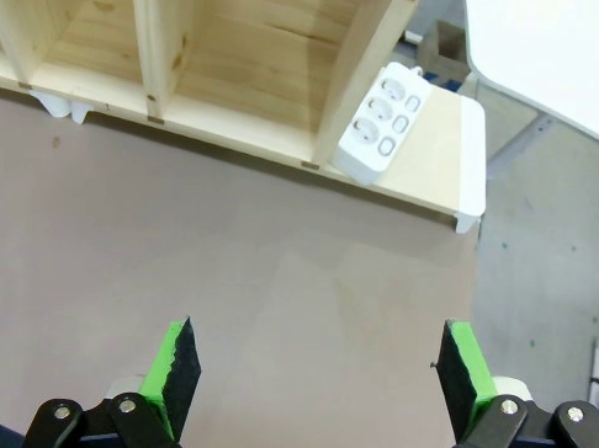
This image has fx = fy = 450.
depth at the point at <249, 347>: 49.2 cm
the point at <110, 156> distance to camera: 53.3 cm
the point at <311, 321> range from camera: 51.7 cm
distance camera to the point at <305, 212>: 56.4 cm
